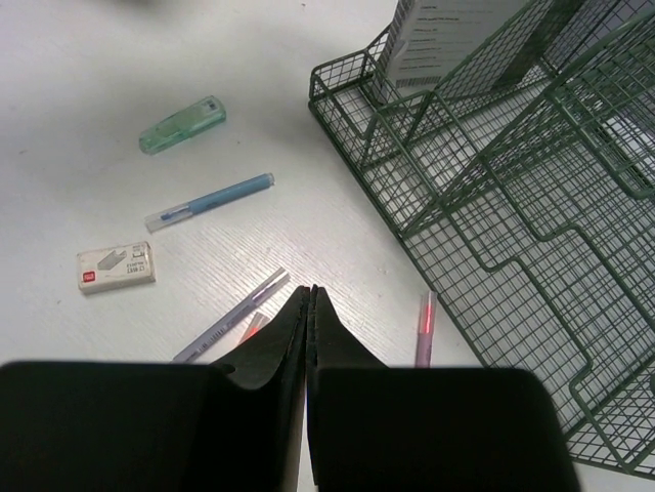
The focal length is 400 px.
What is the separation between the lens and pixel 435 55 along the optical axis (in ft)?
1.244

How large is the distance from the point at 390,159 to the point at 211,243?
0.196 meters

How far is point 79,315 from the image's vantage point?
317 mm

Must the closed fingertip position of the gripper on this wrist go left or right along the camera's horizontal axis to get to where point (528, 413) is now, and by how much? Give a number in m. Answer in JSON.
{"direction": "right", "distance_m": 0.022}

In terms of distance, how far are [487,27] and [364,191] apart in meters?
0.192

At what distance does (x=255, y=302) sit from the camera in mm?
339

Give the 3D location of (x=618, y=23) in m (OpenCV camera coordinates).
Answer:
(0.309, -0.243, 0.422)

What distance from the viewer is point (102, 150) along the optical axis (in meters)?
0.365

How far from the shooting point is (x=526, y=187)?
0.424m

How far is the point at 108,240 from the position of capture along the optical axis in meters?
0.339

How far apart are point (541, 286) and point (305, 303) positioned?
32.4 cm

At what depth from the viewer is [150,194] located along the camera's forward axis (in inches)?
14.12

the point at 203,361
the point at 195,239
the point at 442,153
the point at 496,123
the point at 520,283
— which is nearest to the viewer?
the point at 203,361

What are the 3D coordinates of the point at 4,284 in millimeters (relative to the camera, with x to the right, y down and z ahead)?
(-257, 26, 315)

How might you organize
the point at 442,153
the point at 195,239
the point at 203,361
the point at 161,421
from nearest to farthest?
the point at 161,421
the point at 203,361
the point at 195,239
the point at 442,153

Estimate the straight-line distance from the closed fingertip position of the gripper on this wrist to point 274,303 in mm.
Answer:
200

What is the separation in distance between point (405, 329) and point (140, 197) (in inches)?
10.38

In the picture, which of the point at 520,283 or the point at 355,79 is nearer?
the point at 520,283

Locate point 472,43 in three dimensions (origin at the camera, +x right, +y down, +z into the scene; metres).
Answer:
(0.140, -0.202, 0.386)

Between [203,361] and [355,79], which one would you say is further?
[355,79]

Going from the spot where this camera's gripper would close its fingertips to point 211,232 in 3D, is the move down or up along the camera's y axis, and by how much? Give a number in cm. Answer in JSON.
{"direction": "up", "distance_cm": 3.4}

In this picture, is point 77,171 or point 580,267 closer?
point 77,171

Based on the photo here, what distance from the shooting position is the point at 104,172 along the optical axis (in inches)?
14.09

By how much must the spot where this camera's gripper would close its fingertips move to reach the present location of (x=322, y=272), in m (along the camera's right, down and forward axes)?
(0.002, 0.001, 0.212)

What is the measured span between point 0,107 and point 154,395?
1.507ft

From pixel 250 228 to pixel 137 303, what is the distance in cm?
11.3

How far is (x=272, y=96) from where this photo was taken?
1.357ft
